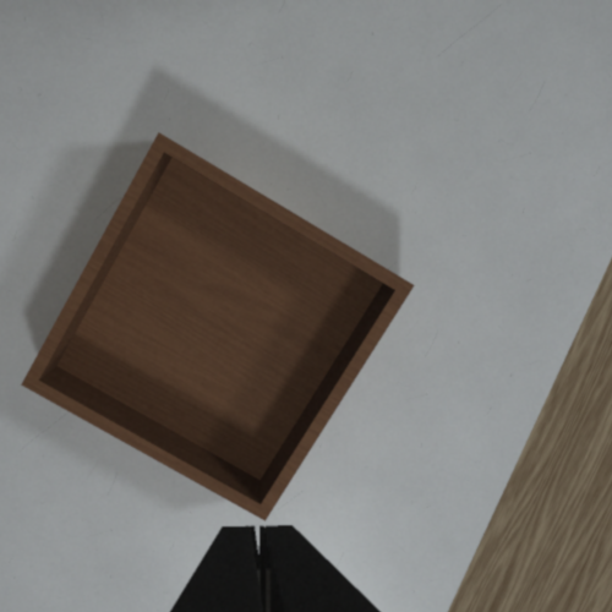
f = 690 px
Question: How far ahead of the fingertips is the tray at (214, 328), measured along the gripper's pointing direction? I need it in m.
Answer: 0.293 m

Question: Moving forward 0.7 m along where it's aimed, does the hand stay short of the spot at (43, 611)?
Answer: no

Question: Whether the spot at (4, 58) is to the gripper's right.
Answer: no

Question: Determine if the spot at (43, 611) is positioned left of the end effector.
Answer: yes

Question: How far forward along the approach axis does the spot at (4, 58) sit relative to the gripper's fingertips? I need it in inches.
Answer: 11.7 in

